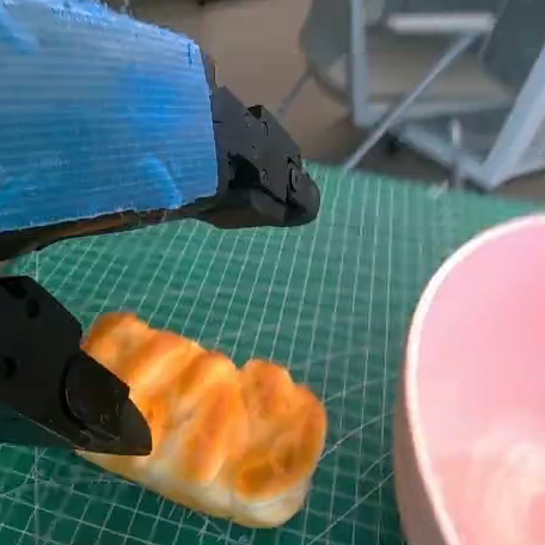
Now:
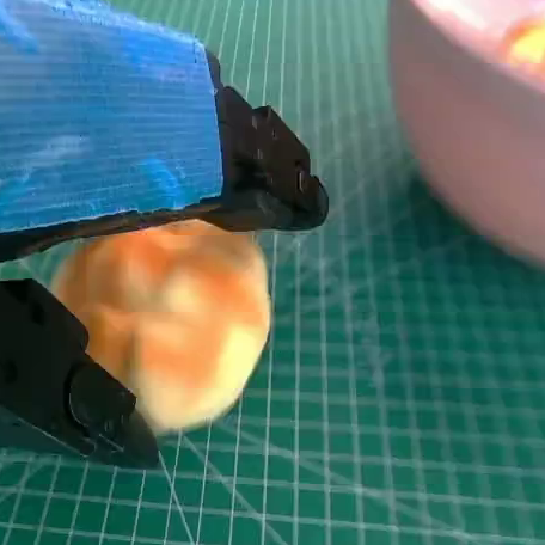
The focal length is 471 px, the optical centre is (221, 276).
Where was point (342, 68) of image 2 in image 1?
[358, 338]
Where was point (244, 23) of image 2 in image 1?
[269, 258]
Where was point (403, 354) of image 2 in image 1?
out of view
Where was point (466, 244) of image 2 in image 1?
out of view
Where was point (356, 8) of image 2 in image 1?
[385, 259]
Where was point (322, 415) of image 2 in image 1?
out of view
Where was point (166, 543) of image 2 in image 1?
out of view
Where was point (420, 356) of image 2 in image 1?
out of view
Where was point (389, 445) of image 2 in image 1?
out of view
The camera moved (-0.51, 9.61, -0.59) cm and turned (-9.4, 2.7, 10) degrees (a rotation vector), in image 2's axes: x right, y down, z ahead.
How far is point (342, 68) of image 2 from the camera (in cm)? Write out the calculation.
In image 1: (358, 338)
Lens distortion: small
Without the rotation = (358, 338) rotated by (9.4, -2.7, -10) degrees = (336, 238)
Disparity in y = 238 - 68 = 170 px
Pixels from centre = 238 - 276 = -38 px
Depth = (focal length * move down - pixels from centre * move ahead) / disparity = (471 * 9.61 - (-38) * (-0.59)) / 170 = (4526.31 - 22.42) / 170 = 4503.89 / 170 = 26.5 cm
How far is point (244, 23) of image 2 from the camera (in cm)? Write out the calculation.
In image 1: (269, 258)
Lens distortion: small
Without the rotation = (269, 258) rotated by (9.4, -2.7, -10) degrees = (237, 174)
Disparity in y = 174 - 23 = 151 px
Pixels from centre = 174 - 276 = -102 px
Depth = (focal length * move down - pixels from centre * move ahead) / disparity = (471 * 9.61 - (-102) * (-0.59)) / 151 = (4526.31 - 60.18) / 151 = 4466.13 / 151 = 29.6 cm
